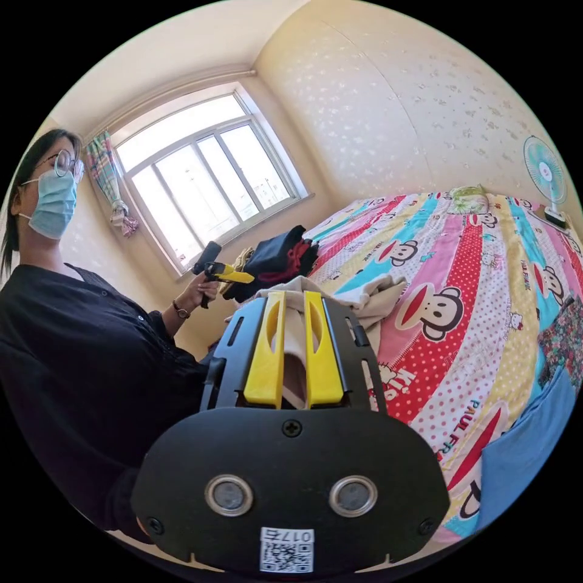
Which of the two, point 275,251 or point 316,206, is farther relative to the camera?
point 316,206

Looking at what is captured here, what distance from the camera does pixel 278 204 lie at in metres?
1.813

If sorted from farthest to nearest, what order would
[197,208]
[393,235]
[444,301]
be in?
[197,208] → [393,235] → [444,301]

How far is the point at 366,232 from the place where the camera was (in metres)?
0.849

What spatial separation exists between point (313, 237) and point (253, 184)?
1.161 metres

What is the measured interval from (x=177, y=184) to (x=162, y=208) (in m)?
0.297

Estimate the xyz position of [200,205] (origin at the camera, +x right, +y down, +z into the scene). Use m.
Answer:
(-0.974, -0.981, 1.490)

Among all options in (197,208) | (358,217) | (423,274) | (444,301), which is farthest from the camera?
(197,208)

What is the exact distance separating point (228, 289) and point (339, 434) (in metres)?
0.956

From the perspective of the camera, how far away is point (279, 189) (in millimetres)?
1813

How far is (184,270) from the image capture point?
5.030ft

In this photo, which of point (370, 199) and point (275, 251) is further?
point (370, 199)

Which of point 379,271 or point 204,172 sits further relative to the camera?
point 204,172

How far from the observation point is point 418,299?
1.266ft

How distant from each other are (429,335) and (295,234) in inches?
28.48

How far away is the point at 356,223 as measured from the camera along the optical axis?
1038mm

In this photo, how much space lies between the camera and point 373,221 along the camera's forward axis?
0.951 metres

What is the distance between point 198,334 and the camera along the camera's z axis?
1.780m

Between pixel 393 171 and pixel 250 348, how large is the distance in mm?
1683

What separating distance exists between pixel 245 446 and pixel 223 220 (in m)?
1.972

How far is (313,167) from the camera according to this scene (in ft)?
5.433

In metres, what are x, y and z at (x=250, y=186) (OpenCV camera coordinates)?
(-0.470, -1.263, 1.642)

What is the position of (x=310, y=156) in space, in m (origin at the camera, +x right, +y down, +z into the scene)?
(0.210, -1.680, 1.598)
